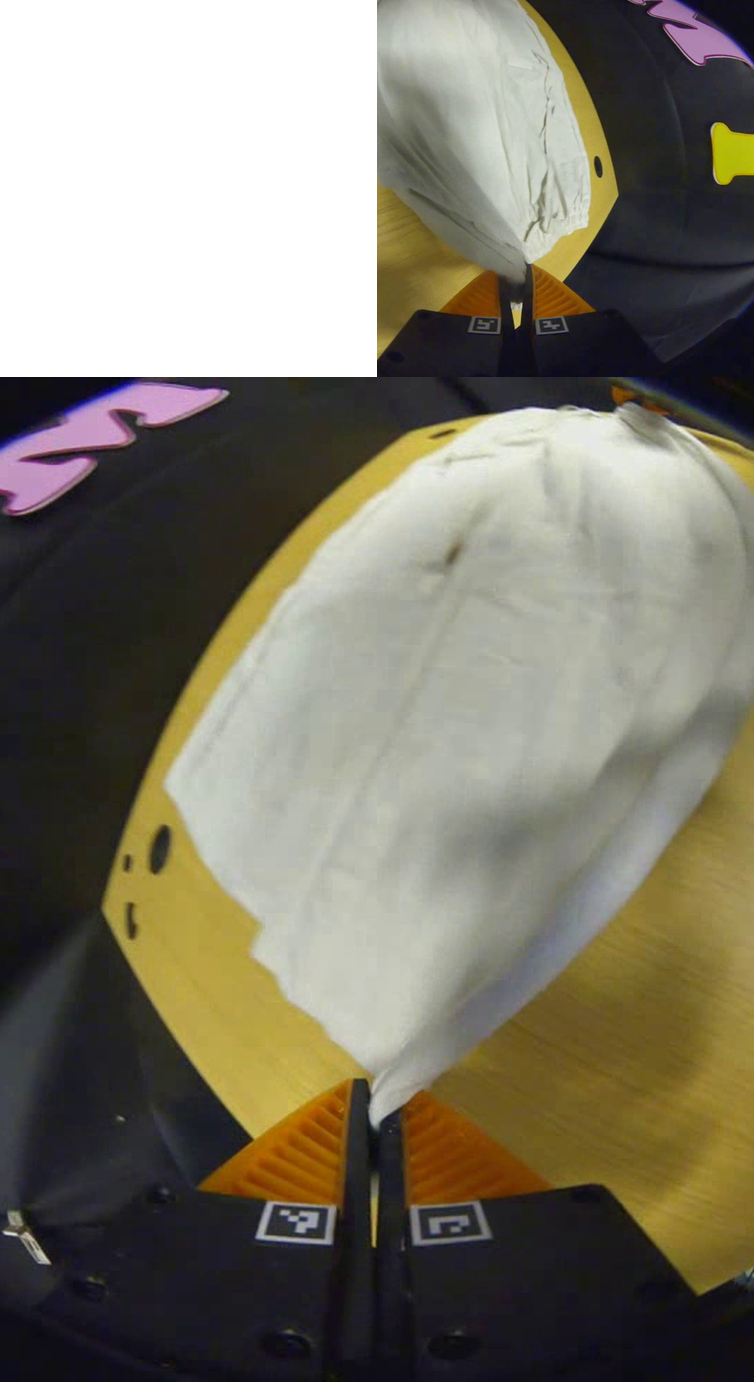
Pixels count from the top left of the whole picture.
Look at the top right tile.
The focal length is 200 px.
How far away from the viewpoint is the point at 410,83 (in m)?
0.096

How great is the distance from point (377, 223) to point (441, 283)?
0.082m

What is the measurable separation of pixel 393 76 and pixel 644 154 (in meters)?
0.550

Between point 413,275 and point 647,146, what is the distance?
0.556 m

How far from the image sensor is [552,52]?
1.190ft

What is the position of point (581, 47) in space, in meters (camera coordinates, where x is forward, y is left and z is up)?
(0.423, -0.090, 0.469)

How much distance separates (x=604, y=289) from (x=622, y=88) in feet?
2.106

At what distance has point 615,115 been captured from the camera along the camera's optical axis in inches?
19.52

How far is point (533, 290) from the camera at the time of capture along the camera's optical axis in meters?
0.102

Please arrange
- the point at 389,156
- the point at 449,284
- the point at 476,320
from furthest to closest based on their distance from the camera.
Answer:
the point at 449,284 → the point at 389,156 → the point at 476,320

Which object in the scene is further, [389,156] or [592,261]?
[592,261]

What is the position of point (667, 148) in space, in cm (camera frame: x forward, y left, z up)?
(44.3, -27.8, 11.2)

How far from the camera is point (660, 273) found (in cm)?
48.1

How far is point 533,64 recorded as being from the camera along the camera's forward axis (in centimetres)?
26.3

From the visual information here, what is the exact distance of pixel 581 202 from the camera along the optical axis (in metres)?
0.301

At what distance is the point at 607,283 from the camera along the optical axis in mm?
512

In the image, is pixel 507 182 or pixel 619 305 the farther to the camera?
pixel 619 305
